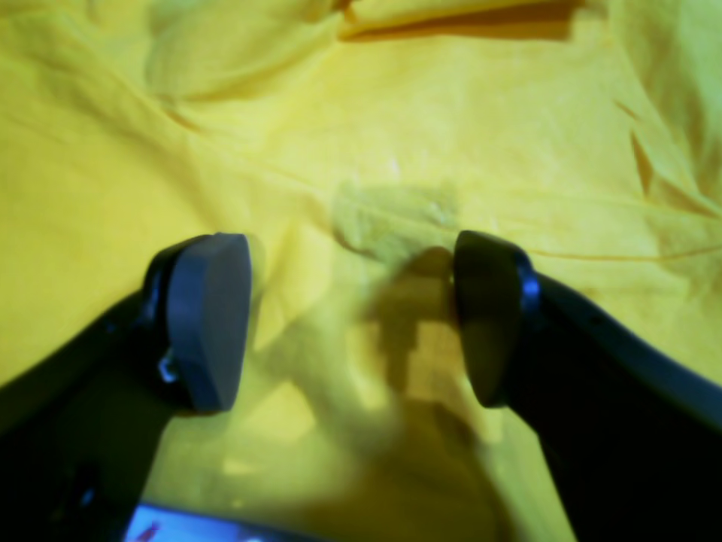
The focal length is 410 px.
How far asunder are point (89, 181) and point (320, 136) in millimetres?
67

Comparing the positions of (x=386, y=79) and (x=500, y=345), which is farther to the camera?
(x=386, y=79)

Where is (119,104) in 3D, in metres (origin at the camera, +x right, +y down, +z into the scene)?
(-0.070, -0.048, 0.116)

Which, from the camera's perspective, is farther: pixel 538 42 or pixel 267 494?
pixel 538 42

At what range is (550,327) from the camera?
3.04 inches

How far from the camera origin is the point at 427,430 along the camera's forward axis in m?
0.109

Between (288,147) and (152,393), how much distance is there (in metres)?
0.077

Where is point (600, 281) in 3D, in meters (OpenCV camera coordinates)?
(0.072, 0.003, 0.127)

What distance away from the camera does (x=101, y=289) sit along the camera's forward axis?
10.8cm

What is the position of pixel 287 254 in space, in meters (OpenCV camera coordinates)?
(-0.021, -0.005, 0.116)

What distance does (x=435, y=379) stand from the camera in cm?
11.4

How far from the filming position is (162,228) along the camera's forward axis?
0.372ft

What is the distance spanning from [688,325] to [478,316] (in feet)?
0.256

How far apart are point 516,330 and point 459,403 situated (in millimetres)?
41

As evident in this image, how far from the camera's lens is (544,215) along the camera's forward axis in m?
0.129

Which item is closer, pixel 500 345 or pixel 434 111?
pixel 500 345

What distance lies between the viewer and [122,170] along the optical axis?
11.5 cm

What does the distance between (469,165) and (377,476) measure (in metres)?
0.093

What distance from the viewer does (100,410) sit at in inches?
2.58

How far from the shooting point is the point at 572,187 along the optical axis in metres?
0.133

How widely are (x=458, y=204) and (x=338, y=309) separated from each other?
48mm
